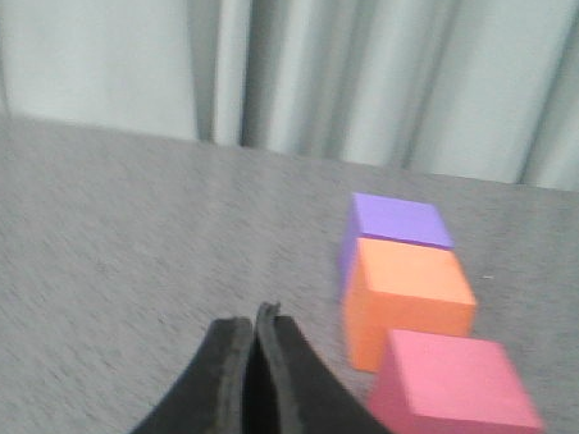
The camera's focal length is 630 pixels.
**Question:** Taking depth into account, what's the distance between the spot at pixel (x=358, y=410) and the spot at pixel (x=538, y=334), in metres? Roughly is fine.
**Answer:** My estimate is 0.41 m.

**Question:** depth from camera for the spot at pixel (x=231, y=112)
In metres, please. Roughly is fine.
**Answer:** Maybe 0.65 m.

**Question:** What's the as-the-crow-flies distance from the spot at pixel (x=159, y=36) to the spot at pixel (x=231, y=112), in metres? Roughly is fine.
**Answer:** Estimated: 0.10 m.

**Question:** How far away from the viewer does the spot at pixel (x=358, y=410) sit, in metres? Roughly is fine.
**Answer:** About 0.08 m.

**Question:** Please compare the spot at pixel (x=159, y=36) and the spot at pixel (x=538, y=334) and say which is nearer to the camera.
**Answer:** The spot at pixel (x=538, y=334) is closer.

**Question:** Say the depth of the spot at pixel (x=236, y=23). In metres, please. Roughly is fine.
**Answer:** Roughly 0.61 m.

**Question:** depth from camera for the spot at pixel (x=293, y=31)
In metres, please. Roughly is fine.
**Answer:** I'd say 0.63 m.

